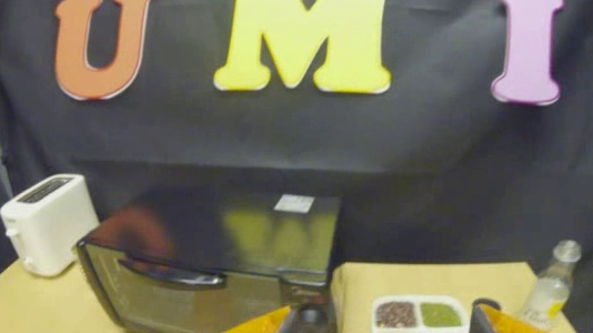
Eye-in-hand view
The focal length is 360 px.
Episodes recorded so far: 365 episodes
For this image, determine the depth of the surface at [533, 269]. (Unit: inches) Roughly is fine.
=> 28 in
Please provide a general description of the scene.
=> A black toaster oven stands on a light-coloured surface, with a white pop-up appliance to its left. To its right are a white divided dish with dark and green contents and a clear bottle. Large colourful letters hang on a dark backdrop behind them.
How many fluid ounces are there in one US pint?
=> There are 16 US fluid ounces in one US pint.
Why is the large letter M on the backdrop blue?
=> It is yellow, not blue.
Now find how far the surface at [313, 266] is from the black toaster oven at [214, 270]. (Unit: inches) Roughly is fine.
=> 4 in
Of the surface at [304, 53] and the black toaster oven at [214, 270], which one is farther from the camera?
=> The surface at [304, 53]
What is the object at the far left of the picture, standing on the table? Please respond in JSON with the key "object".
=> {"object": "white toaster"}
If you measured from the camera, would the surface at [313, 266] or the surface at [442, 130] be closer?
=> The surface at [313, 266]
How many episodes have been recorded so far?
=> 365 episodes
